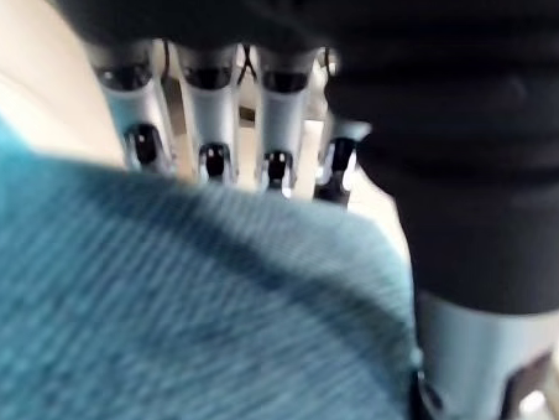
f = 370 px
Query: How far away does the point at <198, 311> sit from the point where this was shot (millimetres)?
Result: 91
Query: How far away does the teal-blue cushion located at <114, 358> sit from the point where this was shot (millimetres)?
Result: 80
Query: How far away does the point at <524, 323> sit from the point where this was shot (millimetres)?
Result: 64
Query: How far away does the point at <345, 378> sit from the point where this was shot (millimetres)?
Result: 89
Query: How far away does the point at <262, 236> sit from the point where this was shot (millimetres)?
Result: 106
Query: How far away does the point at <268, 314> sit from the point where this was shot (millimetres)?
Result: 95
